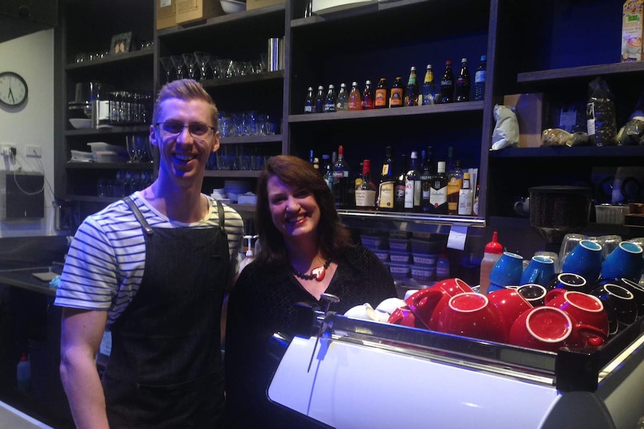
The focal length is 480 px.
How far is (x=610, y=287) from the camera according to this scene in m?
0.76

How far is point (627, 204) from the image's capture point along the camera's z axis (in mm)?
1708

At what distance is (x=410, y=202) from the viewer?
219cm

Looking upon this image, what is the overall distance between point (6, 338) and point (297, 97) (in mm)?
2538

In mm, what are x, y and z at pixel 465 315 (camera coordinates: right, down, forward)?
(190, 134, 641)

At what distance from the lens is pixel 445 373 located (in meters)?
0.59

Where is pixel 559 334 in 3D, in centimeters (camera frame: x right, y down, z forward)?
(29, 15, 60)

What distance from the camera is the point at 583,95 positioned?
196cm

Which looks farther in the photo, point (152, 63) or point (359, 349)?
point (152, 63)

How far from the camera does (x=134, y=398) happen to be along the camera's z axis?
4.04 feet

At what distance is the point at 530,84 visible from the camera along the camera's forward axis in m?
1.90

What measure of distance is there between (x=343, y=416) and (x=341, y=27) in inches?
80.6

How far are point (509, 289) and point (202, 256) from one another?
32.5 inches

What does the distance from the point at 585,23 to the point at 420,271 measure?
124 centimetres

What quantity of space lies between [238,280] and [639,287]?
939 millimetres

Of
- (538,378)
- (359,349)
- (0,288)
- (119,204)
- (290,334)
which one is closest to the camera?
(538,378)

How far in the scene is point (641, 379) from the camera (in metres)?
0.64

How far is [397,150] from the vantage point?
97.8 inches

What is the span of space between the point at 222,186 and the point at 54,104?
1.68 meters

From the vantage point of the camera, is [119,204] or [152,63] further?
[152,63]

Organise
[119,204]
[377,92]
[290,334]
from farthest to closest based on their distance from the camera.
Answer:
[377,92] > [119,204] > [290,334]

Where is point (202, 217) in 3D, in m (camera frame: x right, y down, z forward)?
(-0.33, 0.01, 1.35)

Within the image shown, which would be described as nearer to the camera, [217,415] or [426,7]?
[217,415]
